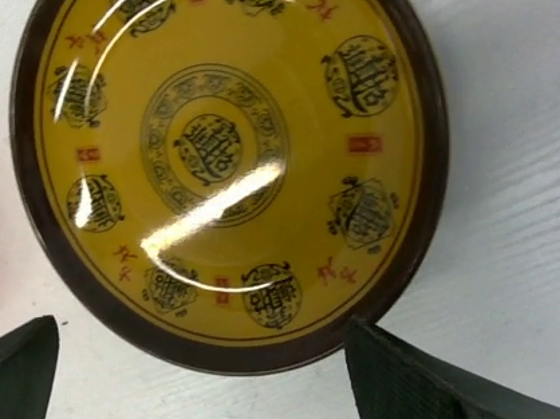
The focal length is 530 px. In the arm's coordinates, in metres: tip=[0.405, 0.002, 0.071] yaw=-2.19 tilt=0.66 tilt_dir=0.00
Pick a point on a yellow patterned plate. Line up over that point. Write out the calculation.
Yellow patterned plate: at (228, 118)
Where the gripper would land: (247, 263)
Error right in the image ≈ -0.009 m
Error up in the image ≈ 0.049 m
Image right, in the arm's axes = (cos(yaw), sin(yaw)) = (cos(-2.19), sin(-2.19)) = (-0.580, -0.814)
Image up, in the arm's axes = (-sin(yaw), cos(yaw)) = (0.814, -0.580)
Move = error right × image right + error up × image up = -0.009 × (-0.580, -0.814) + 0.049 × (0.814, -0.580) = (0.045, -0.021) m
Target = tip + move = (0.405, 0.002) + (0.045, -0.021) = (0.450, -0.019) m
Distance to move = √(0.045² + (-0.021)²) = 0.050 m
Lined up before the move (within 0.02 m)? 0.050 ≥ 0.02, so no
